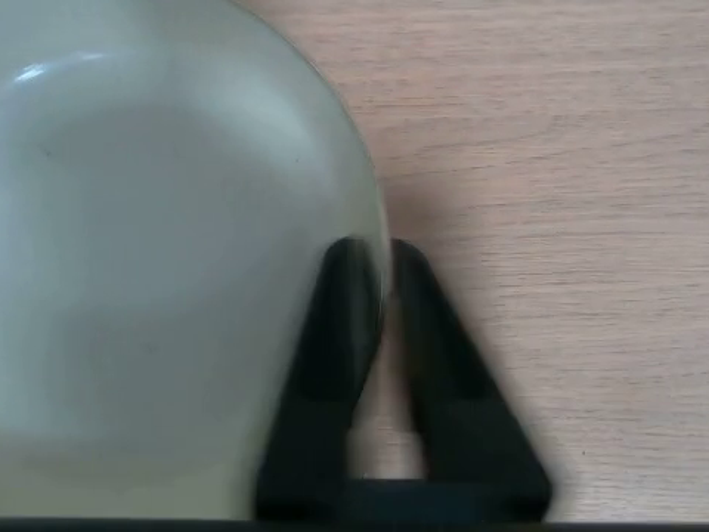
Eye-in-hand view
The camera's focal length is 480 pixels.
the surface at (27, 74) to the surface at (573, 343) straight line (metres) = 0.177
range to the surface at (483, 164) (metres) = 0.147
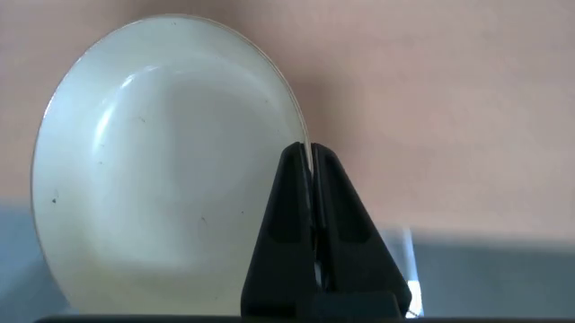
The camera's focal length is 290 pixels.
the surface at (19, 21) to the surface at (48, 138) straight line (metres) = 0.171
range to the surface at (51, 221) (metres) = 0.155
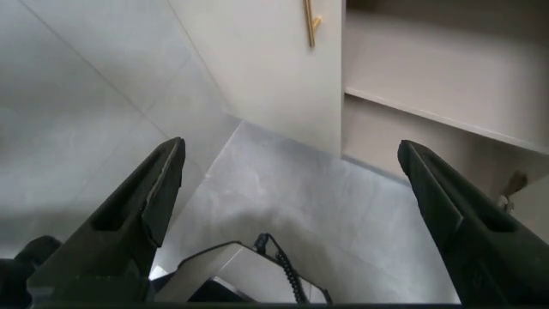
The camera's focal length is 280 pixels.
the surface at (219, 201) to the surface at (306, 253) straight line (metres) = 0.353
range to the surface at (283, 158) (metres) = 1.001
